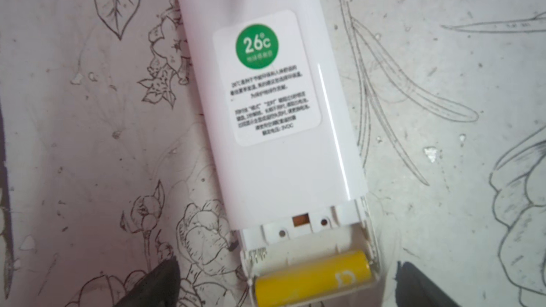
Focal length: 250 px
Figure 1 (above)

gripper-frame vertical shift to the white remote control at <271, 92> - up 2.3 inches
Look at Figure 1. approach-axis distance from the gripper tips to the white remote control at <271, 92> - 1.1 inches
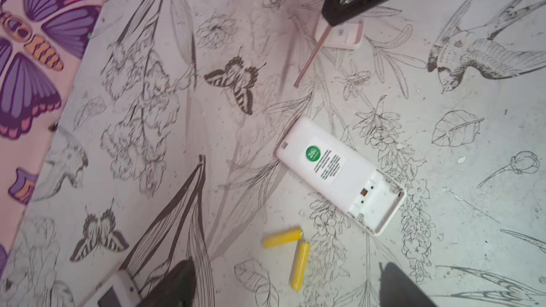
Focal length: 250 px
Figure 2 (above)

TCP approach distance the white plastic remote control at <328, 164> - 5.9 inches
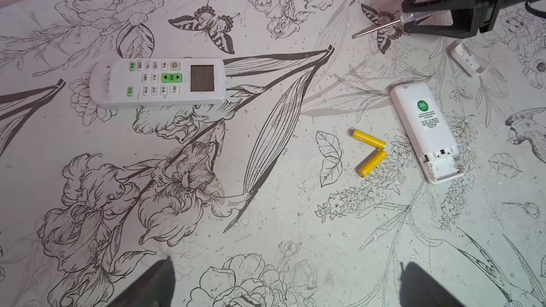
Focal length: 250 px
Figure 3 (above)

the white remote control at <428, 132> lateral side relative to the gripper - right
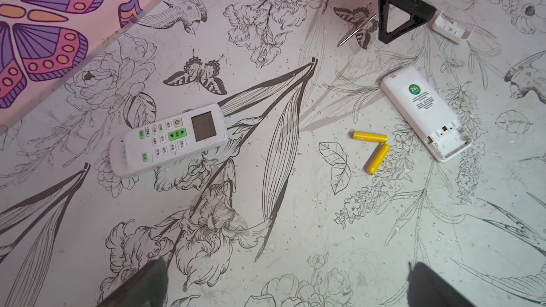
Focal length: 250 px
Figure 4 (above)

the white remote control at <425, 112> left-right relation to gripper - right
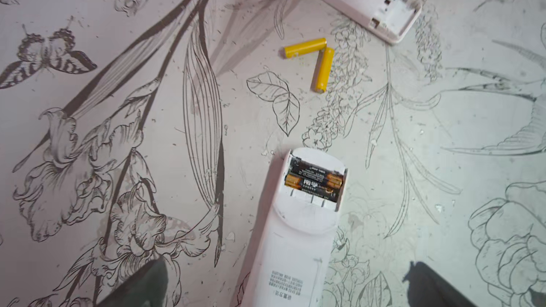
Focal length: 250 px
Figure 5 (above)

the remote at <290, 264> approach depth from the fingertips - 2.6 inches
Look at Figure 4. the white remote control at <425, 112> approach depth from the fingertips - 9.5 inches
